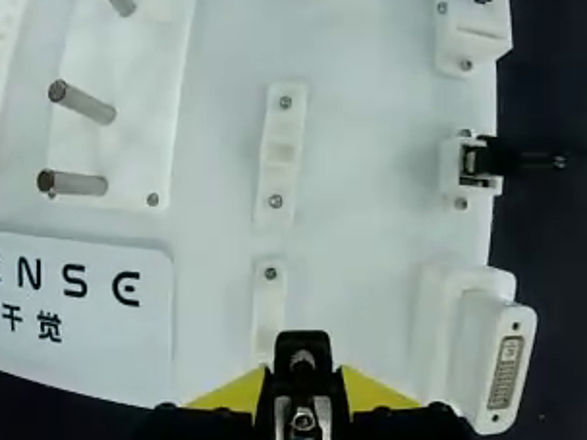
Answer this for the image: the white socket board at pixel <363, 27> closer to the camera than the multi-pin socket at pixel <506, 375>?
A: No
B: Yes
A
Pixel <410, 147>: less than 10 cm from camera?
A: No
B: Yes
A
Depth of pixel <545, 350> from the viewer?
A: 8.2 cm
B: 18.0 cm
B
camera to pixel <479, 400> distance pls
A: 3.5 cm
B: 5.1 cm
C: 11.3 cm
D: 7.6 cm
C
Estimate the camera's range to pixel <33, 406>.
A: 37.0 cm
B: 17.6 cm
B
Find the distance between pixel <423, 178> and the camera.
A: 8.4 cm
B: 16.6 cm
B
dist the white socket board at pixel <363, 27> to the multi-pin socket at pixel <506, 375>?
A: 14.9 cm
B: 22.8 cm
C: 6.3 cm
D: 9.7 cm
A
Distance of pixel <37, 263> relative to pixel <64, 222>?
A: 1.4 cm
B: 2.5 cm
B
